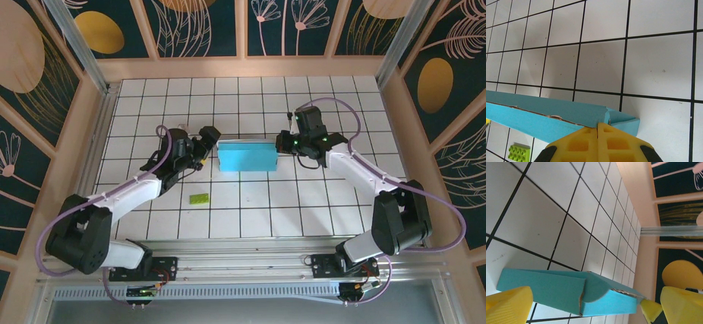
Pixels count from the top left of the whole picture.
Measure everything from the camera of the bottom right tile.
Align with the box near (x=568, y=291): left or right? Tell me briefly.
For alignment with the box near (x=568, y=291), the direction of travel is left.
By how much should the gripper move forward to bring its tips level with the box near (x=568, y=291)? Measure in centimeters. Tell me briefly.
Along the tool axis, the box near (x=568, y=291) sits beyond the tool tip by 1.7 centimeters.
